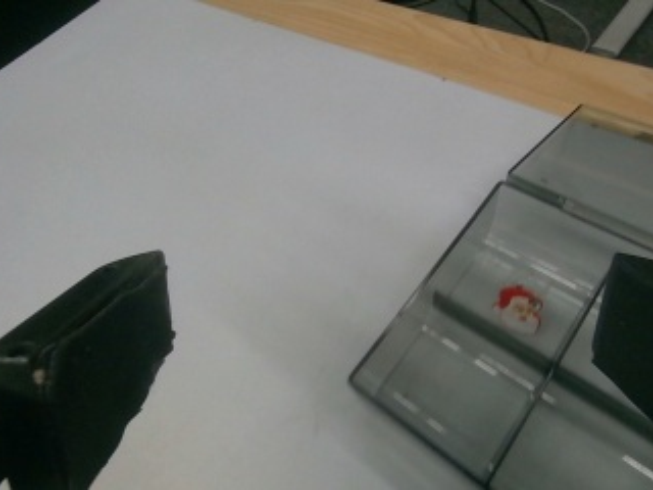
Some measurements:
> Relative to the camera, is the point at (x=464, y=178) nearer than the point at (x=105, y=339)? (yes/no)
no
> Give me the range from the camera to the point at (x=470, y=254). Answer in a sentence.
The image puts the point at (x=470, y=254) at a depth of 225 millimeters.
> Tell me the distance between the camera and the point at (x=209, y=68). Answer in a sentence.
Relative to the camera, the point at (x=209, y=68) sits at a depth of 385 millimeters.
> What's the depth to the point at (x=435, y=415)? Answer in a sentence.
The point at (x=435, y=415) is at a depth of 203 millimeters.
